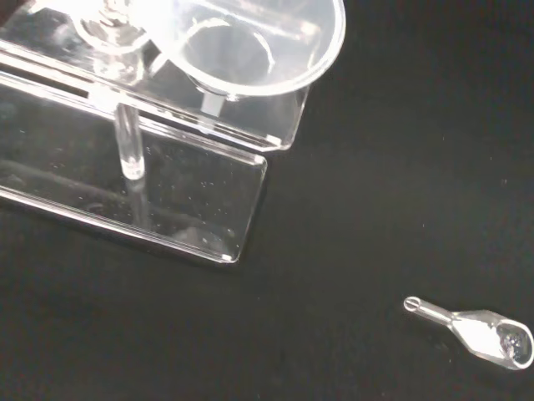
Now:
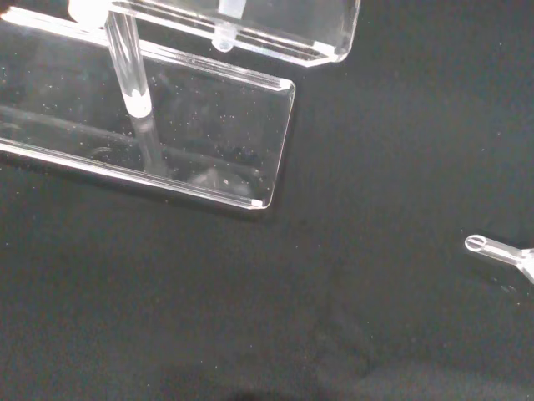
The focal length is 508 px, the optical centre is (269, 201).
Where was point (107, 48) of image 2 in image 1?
[112, 121]
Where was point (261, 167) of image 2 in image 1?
[233, 227]
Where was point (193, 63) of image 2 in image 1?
[184, 137]
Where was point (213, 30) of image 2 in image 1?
[195, 122]
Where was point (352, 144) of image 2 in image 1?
[312, 213]
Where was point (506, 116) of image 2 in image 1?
[445, 199]
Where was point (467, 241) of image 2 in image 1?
[406, 302]
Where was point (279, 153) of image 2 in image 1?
[250, 216]
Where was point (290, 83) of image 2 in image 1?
[263, 159]
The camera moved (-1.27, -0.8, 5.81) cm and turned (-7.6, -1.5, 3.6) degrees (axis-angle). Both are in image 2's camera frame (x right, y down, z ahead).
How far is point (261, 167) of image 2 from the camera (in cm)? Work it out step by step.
Match in image 1: (233, 227)
Lens distortion: small
Corrected for the turn = (233, 227) rotated by (7.6, 1.5, -3.6) degrees = (246, 161)
Parallax in x = 246 - 261 = -15 px
Pixels from centre = 246 - 269 = -23 px
Depth = (focal length * move right - pixels from centre * move ahead) / parallax = (508 * (-1.27) - (-23) * 5.81) / (-15) = (-645.16 - (-133.63)) / (-15) = -511.53 / (-15) = 34.1 cm
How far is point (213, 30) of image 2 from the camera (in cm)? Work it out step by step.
Match in image 1: (195, 122)
Lens distortion: small
Corrected for the turn = (195, 122) rotated by (7.6, 1.5, -3.6) degrees = (199, 56)
Parallax in y = 56 - 30 = 26 px
Pixels from centre = 56 - 201 = -145 px
Depth = (focal length * move down - pixels from centre * move ahead) / parallax = (508 * (-0.8) - (-145) * 5.81) / 26 = (-406.4 - (-842.45)) / 26 = 436.05 / 26 = 16.8 cm
